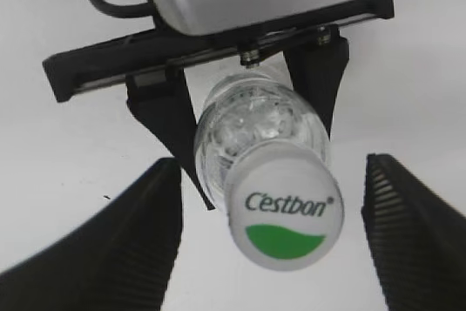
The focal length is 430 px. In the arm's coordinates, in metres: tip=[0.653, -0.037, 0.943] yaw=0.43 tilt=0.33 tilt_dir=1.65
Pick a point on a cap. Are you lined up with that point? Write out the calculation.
Cap: pixel (285, 210)
Spot straight below the gripper: (276, 187)
Offset right in the picture: about -0.001 m
Offset up in the picture: about 0.002 m
Picture right, in the arm's axes = (cos(yaw), sin(yaw)) = (cos(0.43), sin(0.43)) = (0.909, 0.417)
Picture up, in the arm's axes = (-sin(yaw), cos(yaw)) = (-0.417, 0.909)
Move = offset right * picture right + offset up * picture up = -0.001 * (0.909, 0.417) + 0.002 * (-0.417, 0.909) = (-0.002, 0.001) m
New position = tip + move = (0.653, -0.037) + (-0.002, 0.001) = (0.651, -0.036) m
Length of the move = sqrt((-0.002)^2 + 0.001^2) = 0.002 m
Lined up (within 0.02 m)? 0.002 < 0.02, so yes
